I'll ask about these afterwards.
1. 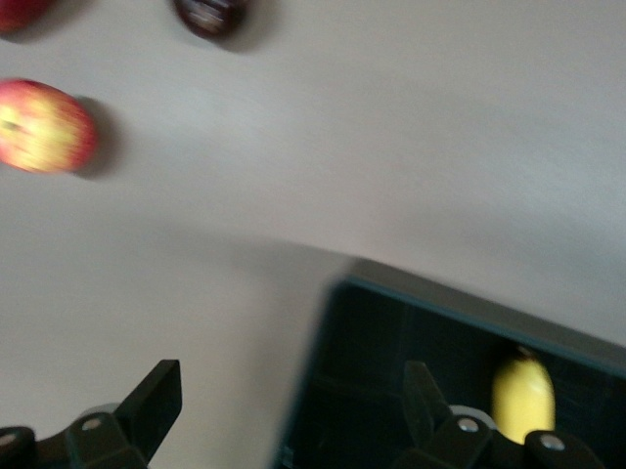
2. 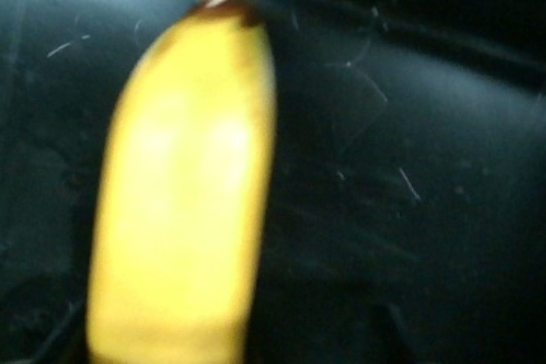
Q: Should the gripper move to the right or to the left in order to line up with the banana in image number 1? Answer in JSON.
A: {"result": "right"}
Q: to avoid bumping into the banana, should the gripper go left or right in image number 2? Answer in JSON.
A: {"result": "right"}
